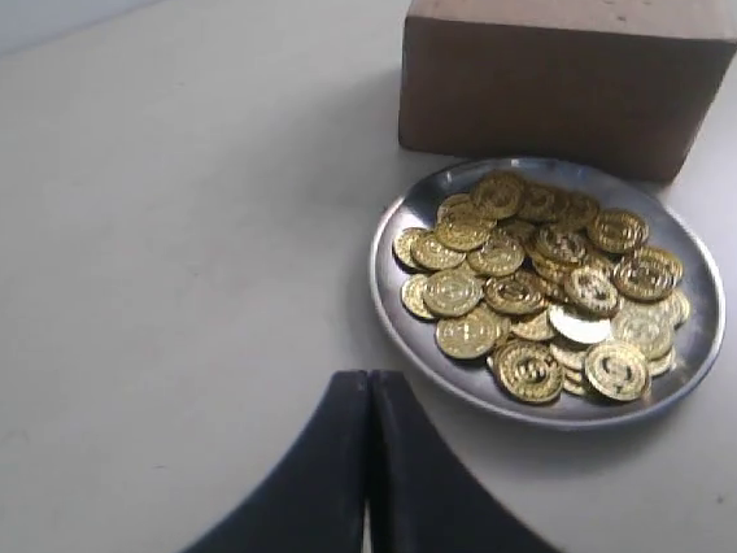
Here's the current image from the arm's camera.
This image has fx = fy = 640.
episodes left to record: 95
How far does the camera sit from the surface at [602, 196]? Answer in a sentence.
From the lens, the surface at [602, 196] is about 417 millimeters away.
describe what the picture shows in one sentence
A round silver plate piled with gold coins sits on a whitish table in front of a brown box, with dark gripper fingers at the bottom edge.
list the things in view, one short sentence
Gold coins, a silver plate, a brown box, a whitish table and dark gripper fingers.
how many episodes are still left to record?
95 episodes
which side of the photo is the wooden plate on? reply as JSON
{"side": "right", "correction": "the plate is shiny silver metal, not wooden"}
